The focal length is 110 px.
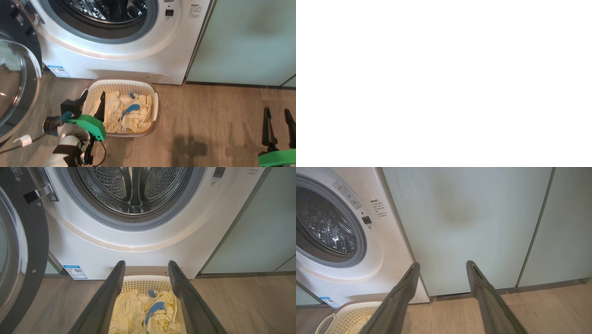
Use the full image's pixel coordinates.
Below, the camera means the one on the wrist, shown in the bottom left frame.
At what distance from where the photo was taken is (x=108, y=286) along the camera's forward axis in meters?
0.076

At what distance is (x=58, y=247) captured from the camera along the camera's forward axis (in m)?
0.386

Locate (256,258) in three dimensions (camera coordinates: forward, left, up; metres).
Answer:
(0.480, -0.479, -0.045)

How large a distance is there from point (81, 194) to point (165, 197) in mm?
219

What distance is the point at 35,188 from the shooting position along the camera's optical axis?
0.226 metres

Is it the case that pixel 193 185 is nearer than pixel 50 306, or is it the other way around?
pixel 193 185

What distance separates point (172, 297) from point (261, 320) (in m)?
0.434

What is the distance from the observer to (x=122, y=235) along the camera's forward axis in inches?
14.95

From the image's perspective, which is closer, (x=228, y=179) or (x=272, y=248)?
(x=228, y=179)

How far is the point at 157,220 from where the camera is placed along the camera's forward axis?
0.342 metres

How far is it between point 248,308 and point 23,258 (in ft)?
2.755

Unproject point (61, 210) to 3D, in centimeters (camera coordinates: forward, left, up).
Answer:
(30.4, 23.6, 10.4)

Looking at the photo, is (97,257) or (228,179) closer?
(228,179)

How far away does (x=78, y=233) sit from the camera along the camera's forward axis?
1.152 ft

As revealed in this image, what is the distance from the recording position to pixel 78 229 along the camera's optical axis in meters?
0.348

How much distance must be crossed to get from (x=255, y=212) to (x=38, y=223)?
0.559 meters

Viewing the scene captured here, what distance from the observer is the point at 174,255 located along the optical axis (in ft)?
1.419
